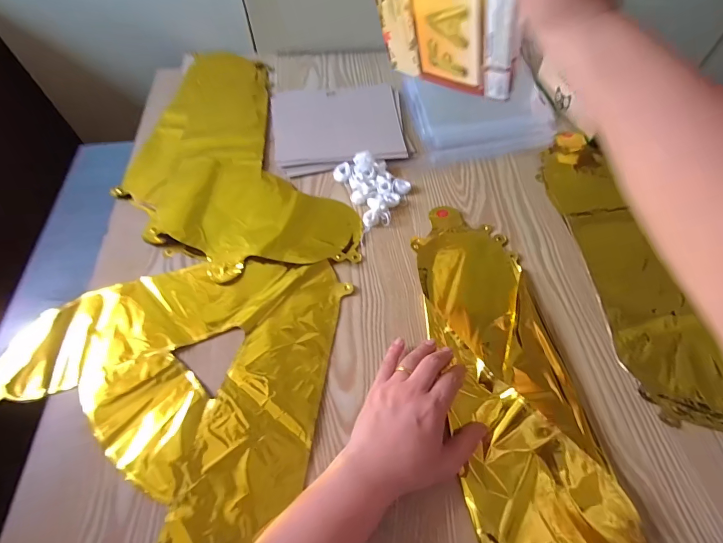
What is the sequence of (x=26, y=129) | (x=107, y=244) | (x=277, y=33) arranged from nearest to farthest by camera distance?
1. (x=107, y=244)
2. (x=277, y=33)
3. (x=26, y=129)

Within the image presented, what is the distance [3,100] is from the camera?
36.43 inches

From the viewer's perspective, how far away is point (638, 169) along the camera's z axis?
0.233 meters

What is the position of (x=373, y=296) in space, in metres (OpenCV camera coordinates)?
(0.014, 0.029, 0.438)

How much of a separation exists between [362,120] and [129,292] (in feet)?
1.363

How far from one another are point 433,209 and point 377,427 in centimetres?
29.6

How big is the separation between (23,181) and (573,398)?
4.125 feet

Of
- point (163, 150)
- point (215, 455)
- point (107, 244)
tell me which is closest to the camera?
point (215, 455)

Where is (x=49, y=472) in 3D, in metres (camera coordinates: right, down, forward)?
(-0.284, 0.183, 0.343)

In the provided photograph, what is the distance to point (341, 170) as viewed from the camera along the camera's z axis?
0.537m

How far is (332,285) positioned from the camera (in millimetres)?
445

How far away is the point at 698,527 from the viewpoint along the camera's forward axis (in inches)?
12.52

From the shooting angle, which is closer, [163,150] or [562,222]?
[562,222]

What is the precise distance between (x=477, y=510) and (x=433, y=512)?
0.037m

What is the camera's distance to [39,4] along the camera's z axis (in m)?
0.749

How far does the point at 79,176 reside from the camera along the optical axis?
58.0cm

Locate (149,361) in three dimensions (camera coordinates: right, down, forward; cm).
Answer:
(-22.3, 9.4, 39.6)

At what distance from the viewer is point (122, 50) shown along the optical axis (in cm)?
87.0

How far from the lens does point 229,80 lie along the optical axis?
66.2cm

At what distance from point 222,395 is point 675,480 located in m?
0.425

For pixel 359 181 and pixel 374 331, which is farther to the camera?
pixel 359 181

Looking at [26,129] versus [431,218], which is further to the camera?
[26,129]

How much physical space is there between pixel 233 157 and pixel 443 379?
1.418ft
